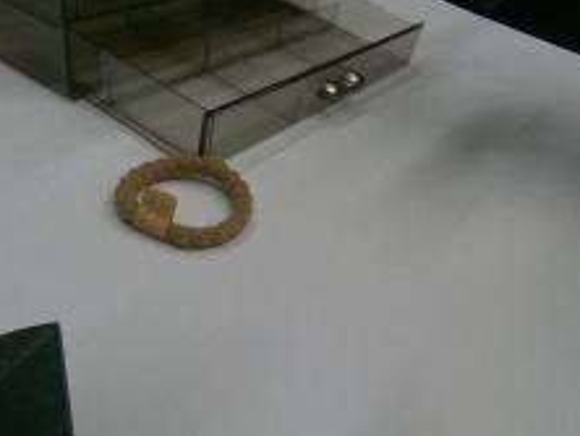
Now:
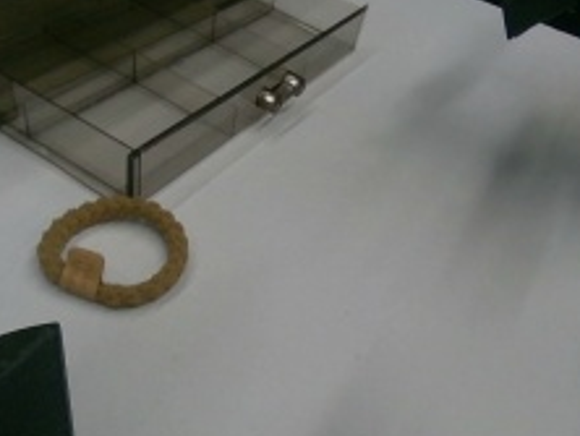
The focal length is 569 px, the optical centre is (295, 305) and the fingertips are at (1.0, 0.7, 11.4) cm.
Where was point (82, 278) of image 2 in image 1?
[154, 216]
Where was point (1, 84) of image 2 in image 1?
[91, 54]
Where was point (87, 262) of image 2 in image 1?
[161, 202]
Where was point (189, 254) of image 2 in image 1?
[253, 208]
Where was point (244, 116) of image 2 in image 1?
[306, 106]
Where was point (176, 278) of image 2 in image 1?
[240, 227]
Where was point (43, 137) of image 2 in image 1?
[123, 106]
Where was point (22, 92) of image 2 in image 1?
[107, 59]
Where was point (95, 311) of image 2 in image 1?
[164, 250]
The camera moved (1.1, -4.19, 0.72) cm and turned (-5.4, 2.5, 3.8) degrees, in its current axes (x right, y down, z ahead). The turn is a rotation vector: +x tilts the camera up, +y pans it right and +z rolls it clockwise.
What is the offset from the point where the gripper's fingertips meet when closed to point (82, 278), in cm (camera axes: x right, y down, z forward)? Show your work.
In image 1: (154, 216)
Lens distortion: small
With the camera's turn undone = (154, 216) rotated by (5.4, -2.5, -3.8) degrees = (117, 169)
Disparity in y = 169 - 278 = -109 px
Pixels from centre = 169 - 305 = -136 px
Depth = (focal length × move down - pixels from centre × move ahead) / disparity = (569 × (-4.19) - (-136) × 0.72) / (-109) = (-2384.11 - (-97.92)) / (-109) = -2286.19 / (-109) = 21.0 cm
Right of the camera = (x - centre x) × depth / focal length = (82 - 295) × 21.0 / 569 = -7.9 cm
Down from the camera = (y - centre y) × depth / focal length = (278 - 305) × 21.0 / 569 = -1.0 cm
From the fingertips = (right, down, depth) - fingertips = (-7.9, -1.0, 21.0) - (1.0, 0.7, 11.4) = (-8.9, -1.7, 9.6) cm
Would closing now pinch that exact spot? no
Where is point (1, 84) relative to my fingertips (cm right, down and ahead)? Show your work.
In image 1: (91, 54)
Lens distortion: small
With the camera's turn undone = (91, 54) rotated by (5.4, -2.5, -3.8) degrees = (33, -2)
Disparity in y = -2 - 84 = -86 px
Pixels from centre = -2 - 305 = -307 px
Depth = (focal length × move down - pixels from centre × move ahead) / disparity = (569 × (-4.19) - (-307) × 0.72) / (-86) = (-2384.11 - (-221.04)) / (-86) = -2163.07 / (-86) = 25.2 cm
Right of the camera ≈ -13.2 cm
Down from the camera ≈ -9.9 cm
From the fingertips = (right, down, depth) - fingertips = (-13.2, -9.9, 25.2) - (1.0, 0.7, 11.4) = (-14.2, -10.6, 13.8) cm
Would closing now pinch that exact spot? no
